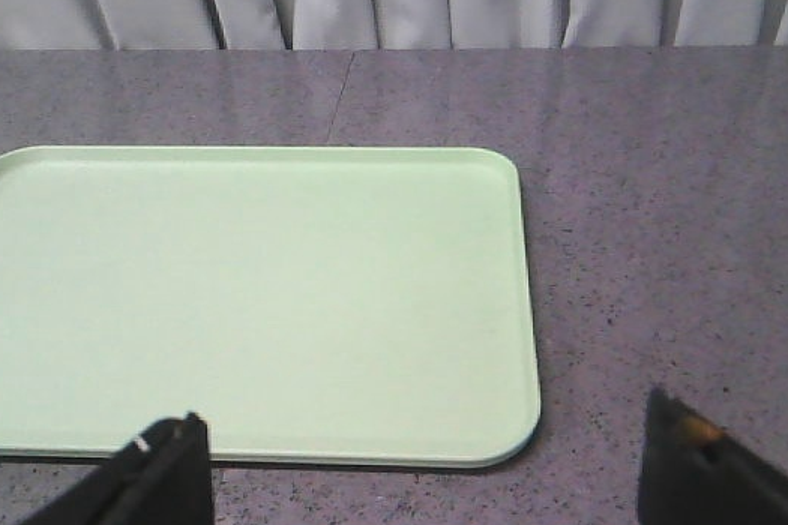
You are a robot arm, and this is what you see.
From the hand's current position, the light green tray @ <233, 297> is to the left.
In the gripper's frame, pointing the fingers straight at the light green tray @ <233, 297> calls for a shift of 10.3 centimeters to the left and 9.4 centimeters down.
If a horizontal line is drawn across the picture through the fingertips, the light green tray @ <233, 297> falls above it.
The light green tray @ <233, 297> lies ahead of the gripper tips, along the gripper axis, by 28.7 centimeters.
